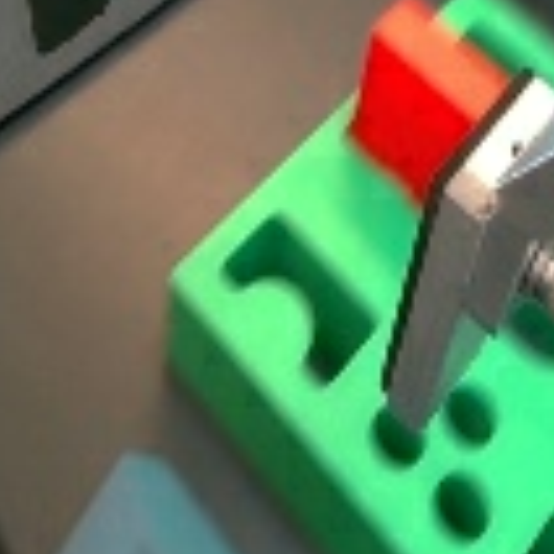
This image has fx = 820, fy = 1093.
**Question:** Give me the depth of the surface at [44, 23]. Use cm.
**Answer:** 14.7cm

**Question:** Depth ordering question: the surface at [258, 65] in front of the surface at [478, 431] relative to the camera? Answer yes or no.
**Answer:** no

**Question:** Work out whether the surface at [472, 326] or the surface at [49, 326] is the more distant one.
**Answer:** the surface at [49, 326]

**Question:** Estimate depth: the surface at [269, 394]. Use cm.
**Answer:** 33.2cm

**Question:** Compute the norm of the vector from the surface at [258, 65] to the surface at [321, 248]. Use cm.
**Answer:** 14.7cm

